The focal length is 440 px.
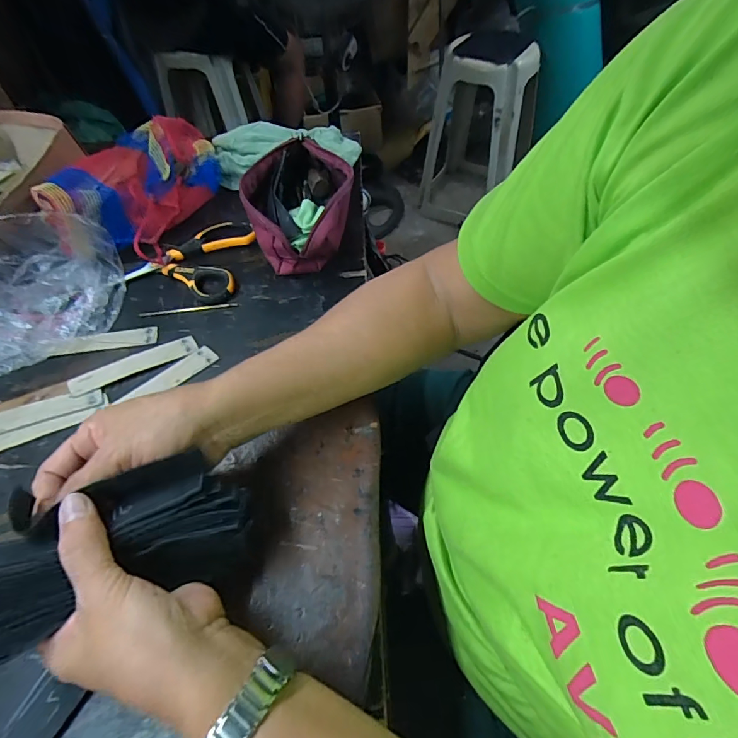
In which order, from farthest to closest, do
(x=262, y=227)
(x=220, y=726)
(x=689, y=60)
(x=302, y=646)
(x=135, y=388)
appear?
(x=262, y=227), (x=135, y=388), (x=302, y=646), (x=220, y=726), (x=689, y=60)

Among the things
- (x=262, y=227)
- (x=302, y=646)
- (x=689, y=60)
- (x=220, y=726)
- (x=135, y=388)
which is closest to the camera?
(x=689, y=60)

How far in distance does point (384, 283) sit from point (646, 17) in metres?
1.618

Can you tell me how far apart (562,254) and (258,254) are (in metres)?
0.379

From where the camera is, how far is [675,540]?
18.7cm

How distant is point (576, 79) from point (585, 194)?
152.0 cm

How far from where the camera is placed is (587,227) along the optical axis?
22.2 centimetres

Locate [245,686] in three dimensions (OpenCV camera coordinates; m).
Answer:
(-0.061, 0.154, 0.227)

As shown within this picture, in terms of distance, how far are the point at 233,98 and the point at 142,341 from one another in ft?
5.466

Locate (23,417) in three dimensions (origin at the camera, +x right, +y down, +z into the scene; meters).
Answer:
(-0.318, 0.042, 0.410)

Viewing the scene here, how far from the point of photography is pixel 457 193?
1.633 m

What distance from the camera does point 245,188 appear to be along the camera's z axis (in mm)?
500

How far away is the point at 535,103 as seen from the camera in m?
1.287

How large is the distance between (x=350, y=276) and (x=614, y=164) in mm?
331

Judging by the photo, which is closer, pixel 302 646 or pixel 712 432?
pixel 712 432

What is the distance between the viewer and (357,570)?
0.312 metres

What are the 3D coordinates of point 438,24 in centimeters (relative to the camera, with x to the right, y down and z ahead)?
(24.0, -120.0, 143.5)

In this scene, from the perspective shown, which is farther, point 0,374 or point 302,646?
point 0,374

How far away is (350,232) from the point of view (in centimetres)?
51.2

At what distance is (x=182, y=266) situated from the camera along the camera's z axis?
50.6 cm

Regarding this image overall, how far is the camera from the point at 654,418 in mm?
194

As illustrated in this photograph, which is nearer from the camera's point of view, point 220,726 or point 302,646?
point 220,726

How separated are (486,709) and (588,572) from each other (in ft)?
0.721
